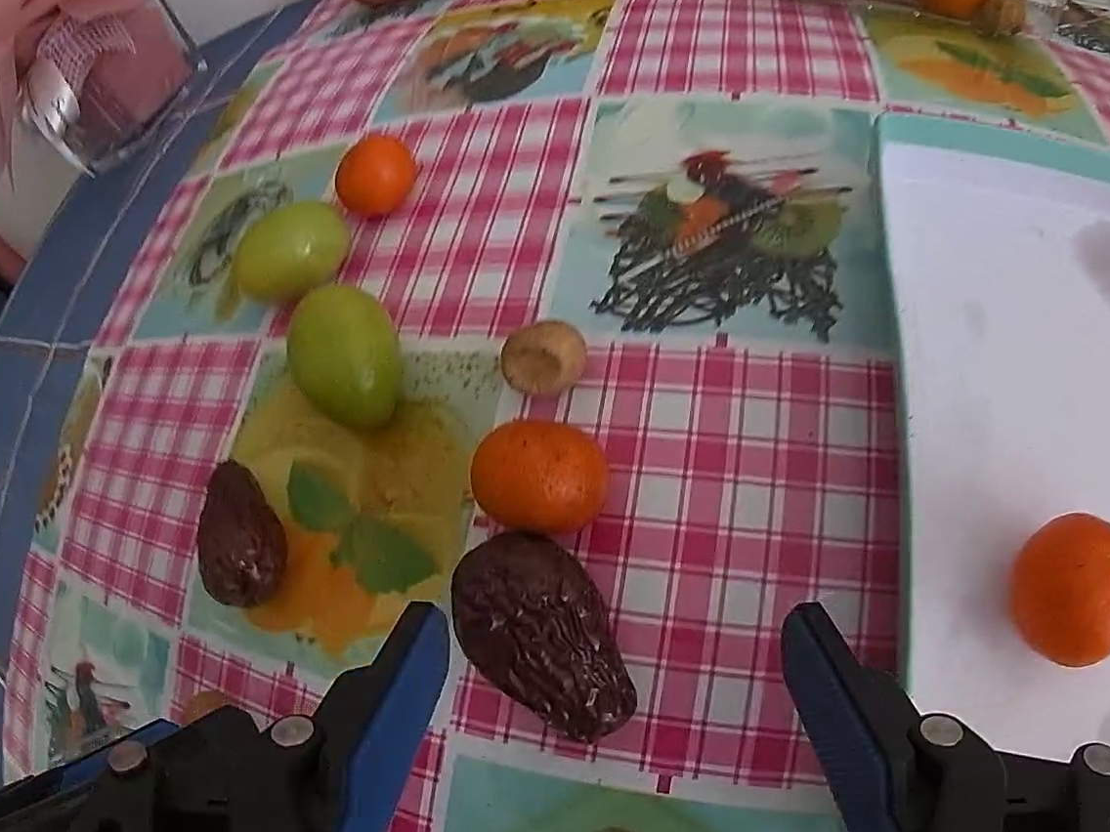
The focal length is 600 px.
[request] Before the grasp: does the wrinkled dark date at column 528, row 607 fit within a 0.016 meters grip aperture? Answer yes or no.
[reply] no
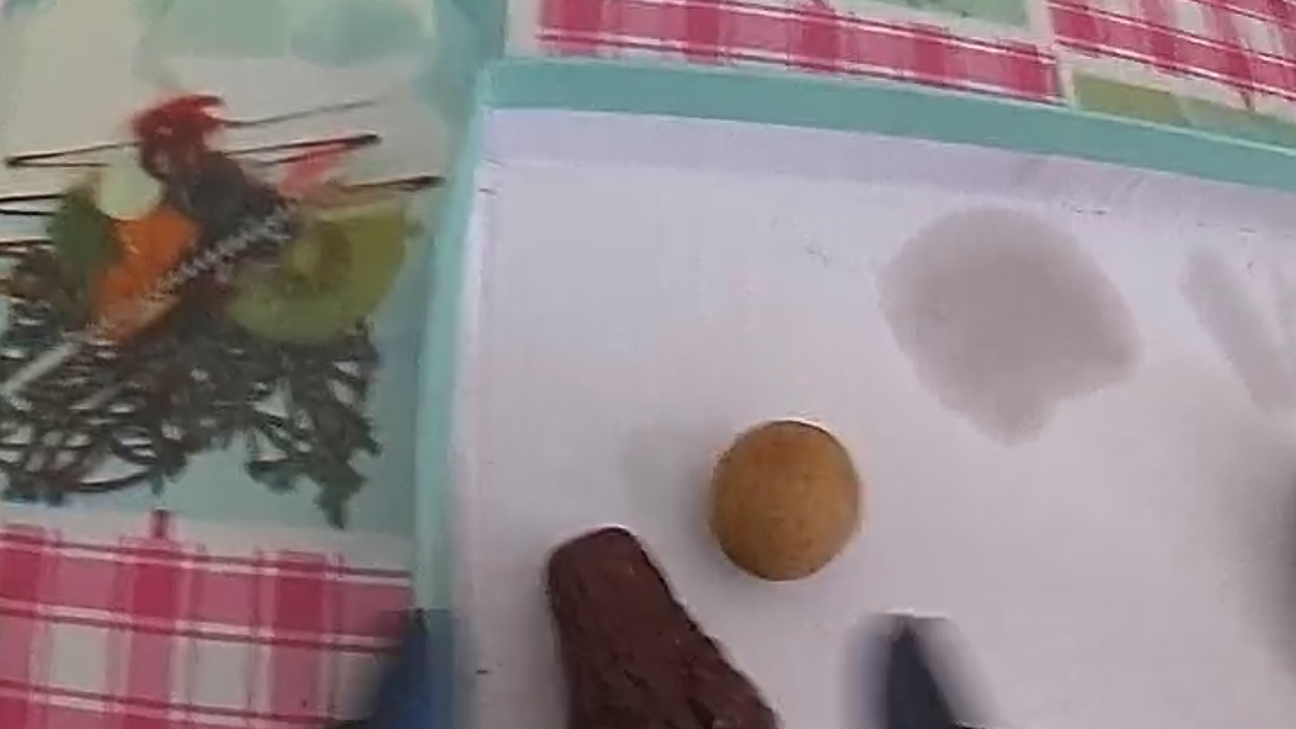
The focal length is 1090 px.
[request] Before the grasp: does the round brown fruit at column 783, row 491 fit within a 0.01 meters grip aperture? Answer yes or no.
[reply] no
